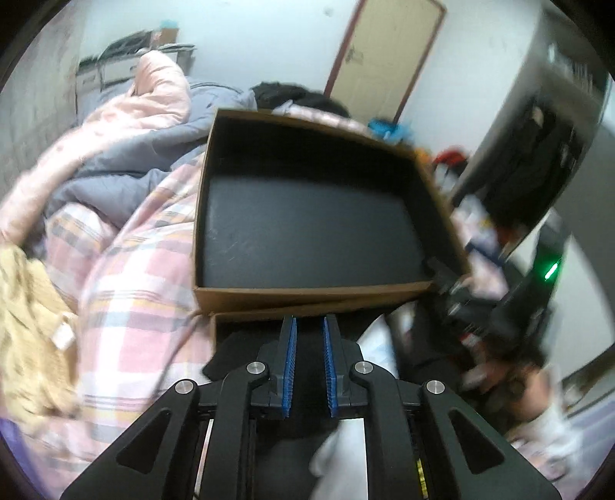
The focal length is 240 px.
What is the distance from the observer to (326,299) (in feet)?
0.646

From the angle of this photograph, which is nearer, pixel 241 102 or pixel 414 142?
pixel 241 102

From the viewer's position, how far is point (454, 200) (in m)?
1.212

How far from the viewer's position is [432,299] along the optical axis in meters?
0.239

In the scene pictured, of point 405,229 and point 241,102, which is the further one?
point 241,102

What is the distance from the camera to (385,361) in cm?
21.0

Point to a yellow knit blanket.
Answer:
(27,308)

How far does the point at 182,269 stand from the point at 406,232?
0.315 metres

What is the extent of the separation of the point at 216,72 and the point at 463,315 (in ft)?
7.237

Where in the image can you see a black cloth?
[219, 364]

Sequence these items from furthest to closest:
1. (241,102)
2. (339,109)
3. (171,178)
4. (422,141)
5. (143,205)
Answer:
(422,141) > (339,109) > (241,102) > (171,178) > (143,205)

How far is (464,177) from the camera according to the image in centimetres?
111.7

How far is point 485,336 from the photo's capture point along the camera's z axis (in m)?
0.163

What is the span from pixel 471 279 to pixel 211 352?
1.033ft

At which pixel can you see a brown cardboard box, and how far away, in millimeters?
(308, 296), 185 millimeters

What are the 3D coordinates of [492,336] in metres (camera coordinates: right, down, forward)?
(0.165, 0.070, 0.157)

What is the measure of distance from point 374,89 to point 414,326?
2.471 m

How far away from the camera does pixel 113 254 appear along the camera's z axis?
196 mm

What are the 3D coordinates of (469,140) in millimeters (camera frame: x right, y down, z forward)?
(1286, -956, 1394)

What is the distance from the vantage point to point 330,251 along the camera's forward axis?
0.278m
